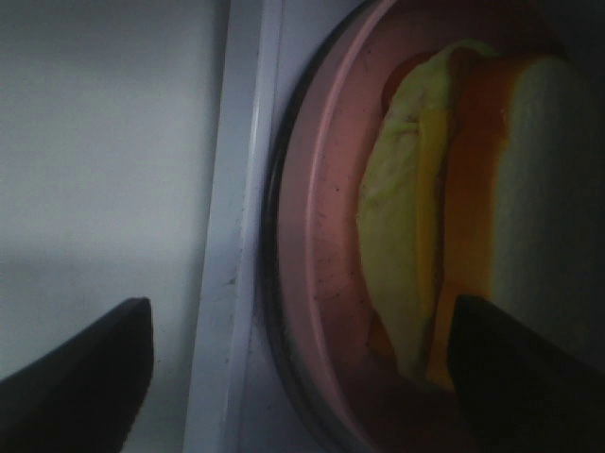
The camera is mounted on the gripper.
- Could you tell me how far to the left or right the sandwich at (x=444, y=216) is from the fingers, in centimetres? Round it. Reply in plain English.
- In the left-right direction, the sandwich at (x=444, y=216) is displaced from the claw by 6 centimetres right.
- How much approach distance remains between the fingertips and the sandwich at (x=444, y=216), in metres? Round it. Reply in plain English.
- Measured along the approach axis, the fingertips are short of the sandwich at (x=444, y=216) by 0.07 metres.
